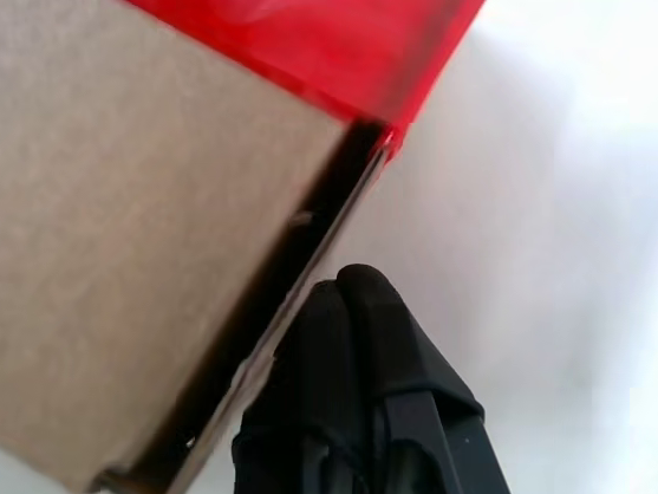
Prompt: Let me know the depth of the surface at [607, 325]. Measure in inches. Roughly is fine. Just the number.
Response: 5

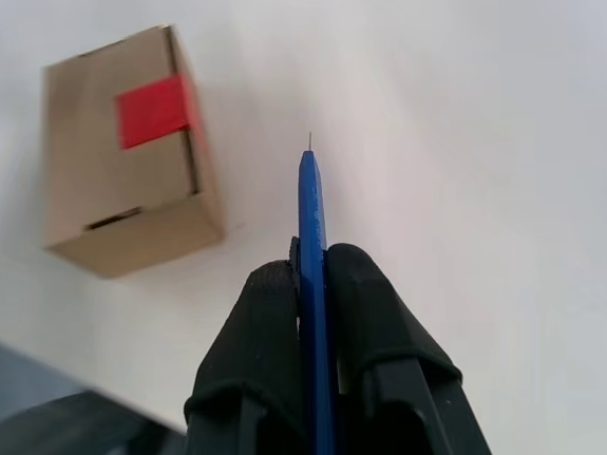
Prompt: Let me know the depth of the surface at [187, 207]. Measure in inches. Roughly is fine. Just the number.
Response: 9

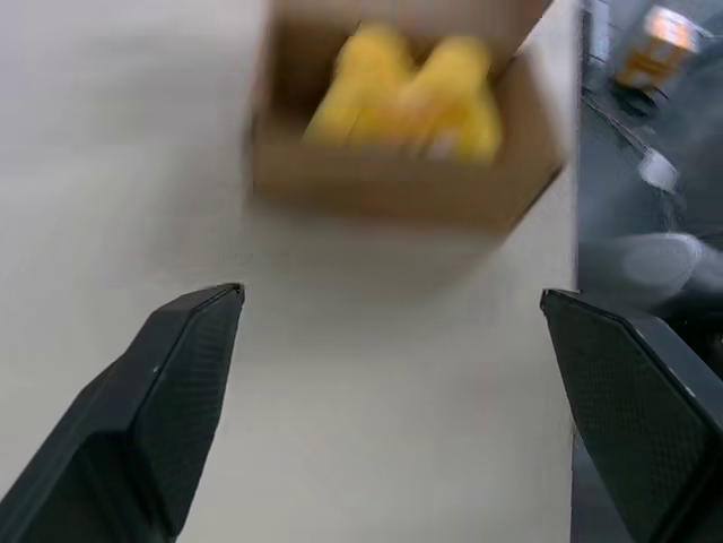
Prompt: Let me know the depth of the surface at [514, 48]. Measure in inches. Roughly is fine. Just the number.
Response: 10

